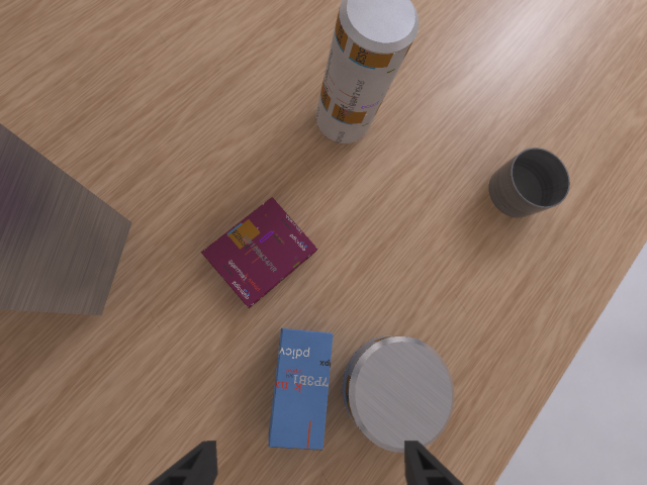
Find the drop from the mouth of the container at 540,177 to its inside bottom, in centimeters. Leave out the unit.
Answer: 3.4
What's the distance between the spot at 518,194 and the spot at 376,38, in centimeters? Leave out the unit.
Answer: 19.2
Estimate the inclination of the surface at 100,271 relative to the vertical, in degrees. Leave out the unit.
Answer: 0
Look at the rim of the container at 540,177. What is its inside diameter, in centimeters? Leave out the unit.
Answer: 5.5
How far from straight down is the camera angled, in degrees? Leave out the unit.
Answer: 15
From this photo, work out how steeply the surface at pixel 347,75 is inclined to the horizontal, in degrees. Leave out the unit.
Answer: 90
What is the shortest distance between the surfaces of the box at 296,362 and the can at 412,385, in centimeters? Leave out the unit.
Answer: 1.6
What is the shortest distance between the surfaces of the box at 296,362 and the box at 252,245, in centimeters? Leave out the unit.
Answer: 3.0
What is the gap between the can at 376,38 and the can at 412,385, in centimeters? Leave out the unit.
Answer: 18.0
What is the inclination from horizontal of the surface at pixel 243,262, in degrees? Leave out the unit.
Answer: 0
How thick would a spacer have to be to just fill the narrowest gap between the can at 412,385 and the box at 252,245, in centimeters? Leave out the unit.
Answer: 8.6
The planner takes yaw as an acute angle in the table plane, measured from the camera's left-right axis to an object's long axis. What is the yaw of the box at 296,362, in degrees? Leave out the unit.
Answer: 84
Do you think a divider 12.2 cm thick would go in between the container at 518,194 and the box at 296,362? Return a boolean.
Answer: true
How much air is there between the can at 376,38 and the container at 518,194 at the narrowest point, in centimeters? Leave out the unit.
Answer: 13.0
